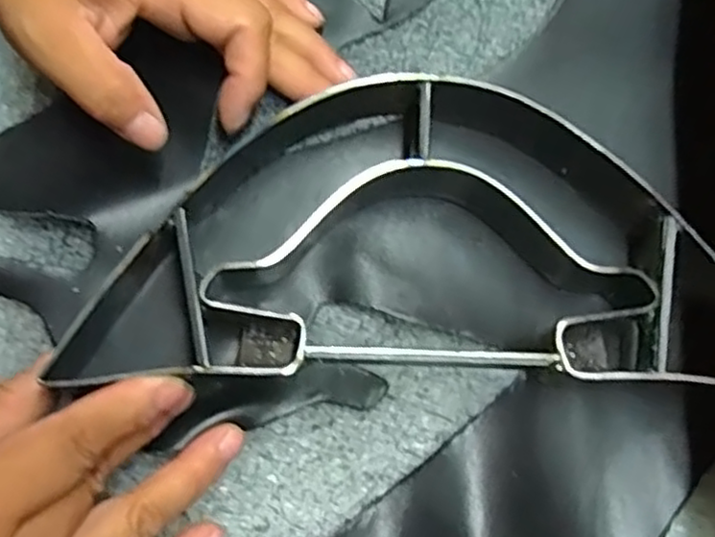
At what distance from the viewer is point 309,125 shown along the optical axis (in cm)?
30.0

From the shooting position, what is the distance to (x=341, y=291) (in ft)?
0.945

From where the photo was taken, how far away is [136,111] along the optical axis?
26.3cm

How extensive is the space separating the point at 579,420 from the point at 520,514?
1.75 inches

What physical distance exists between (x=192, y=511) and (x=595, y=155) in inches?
8.23

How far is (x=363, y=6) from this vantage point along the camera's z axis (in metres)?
0.329

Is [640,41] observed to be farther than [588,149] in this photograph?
Yes

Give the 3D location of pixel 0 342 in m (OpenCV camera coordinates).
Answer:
(-0.143, 0.030, 0.270)

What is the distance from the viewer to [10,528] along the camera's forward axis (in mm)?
195

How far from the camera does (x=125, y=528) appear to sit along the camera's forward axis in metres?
0.225

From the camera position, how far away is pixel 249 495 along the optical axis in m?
0.264

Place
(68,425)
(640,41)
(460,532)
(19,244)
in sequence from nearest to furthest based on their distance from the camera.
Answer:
(68,425) → (460,532) → (19,244) → (640,41)

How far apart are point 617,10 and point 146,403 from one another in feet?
0.862

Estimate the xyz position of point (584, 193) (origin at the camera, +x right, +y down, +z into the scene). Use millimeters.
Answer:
(96, -32, 306)

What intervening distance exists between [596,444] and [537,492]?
0.031 meters

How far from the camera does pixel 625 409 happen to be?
0.284 metres

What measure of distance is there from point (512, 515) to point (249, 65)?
0.642 ft

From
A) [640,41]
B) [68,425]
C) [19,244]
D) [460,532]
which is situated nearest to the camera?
[68,425]

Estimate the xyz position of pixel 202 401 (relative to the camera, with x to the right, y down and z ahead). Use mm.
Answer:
(-61, 52, 268)

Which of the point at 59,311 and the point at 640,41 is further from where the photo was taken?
the point at 640,41

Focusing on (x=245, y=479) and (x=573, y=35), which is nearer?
(x=245, y=479)

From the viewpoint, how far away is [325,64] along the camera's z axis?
299 millimetres

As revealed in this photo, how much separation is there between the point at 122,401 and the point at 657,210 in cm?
21.2
